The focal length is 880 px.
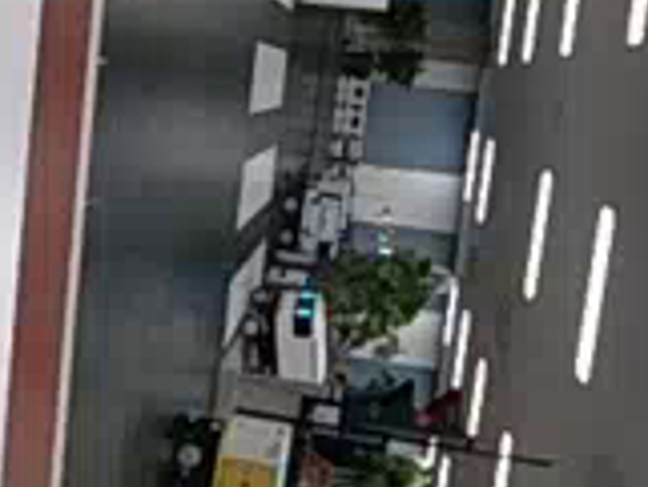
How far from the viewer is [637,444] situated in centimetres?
525.5

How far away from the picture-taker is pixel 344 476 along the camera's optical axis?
41.575 ft

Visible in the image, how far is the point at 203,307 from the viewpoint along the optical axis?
18.964 ft

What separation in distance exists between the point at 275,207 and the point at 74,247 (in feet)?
19.501

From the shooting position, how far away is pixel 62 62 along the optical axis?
2738mm

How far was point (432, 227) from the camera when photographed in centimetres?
1190.5

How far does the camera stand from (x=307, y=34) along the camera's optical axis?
377.94 inches

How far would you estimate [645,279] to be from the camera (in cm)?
541.9

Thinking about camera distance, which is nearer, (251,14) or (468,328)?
(251,14)

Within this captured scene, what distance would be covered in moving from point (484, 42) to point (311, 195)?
341.3 centimetres

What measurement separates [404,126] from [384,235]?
1491 millimetres

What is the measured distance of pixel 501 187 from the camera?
1085.8 centimetres

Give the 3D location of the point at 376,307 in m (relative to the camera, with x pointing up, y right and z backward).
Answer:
(-0.648, 0.519, -9.200)

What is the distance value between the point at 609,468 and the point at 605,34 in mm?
3410

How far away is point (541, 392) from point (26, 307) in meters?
5.924

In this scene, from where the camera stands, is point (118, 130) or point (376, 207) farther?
point (376, 207)

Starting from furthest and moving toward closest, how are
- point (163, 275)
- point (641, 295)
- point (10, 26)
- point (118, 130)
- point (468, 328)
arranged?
1. point (468, 328)
2. point (641, 295)
3. point (163, 275)
4. point (118, 130)
5. point (10, 26)

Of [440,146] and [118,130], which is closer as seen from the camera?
[118,130]

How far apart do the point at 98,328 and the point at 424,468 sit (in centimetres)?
971.6

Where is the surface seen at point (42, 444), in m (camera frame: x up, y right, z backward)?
(-0.719, -1.013, -3.127)

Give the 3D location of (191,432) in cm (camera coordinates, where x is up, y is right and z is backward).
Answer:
(-119.1, -85.3, -561.4)

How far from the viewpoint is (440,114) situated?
1168.6 centimetres

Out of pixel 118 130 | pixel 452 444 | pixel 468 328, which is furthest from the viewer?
pixel 468 328
